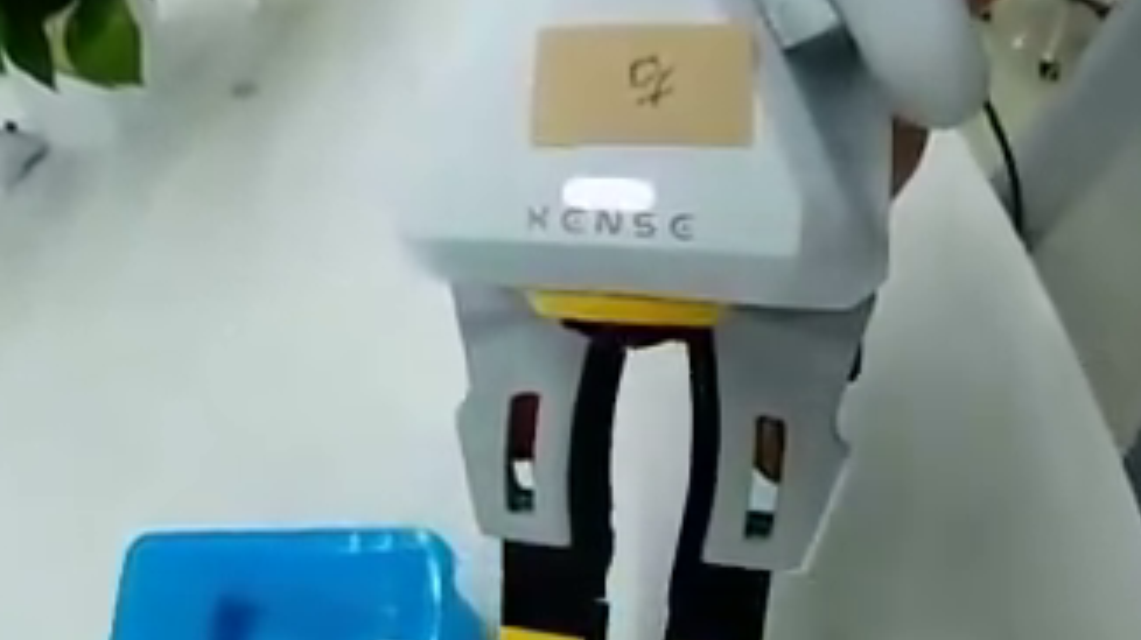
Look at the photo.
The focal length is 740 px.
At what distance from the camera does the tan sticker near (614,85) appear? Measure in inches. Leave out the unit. 3.2
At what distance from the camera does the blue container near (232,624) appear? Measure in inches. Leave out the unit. 9.2
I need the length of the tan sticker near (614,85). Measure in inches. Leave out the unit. 1.0
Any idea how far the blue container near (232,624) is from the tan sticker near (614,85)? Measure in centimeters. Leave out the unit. 25.4
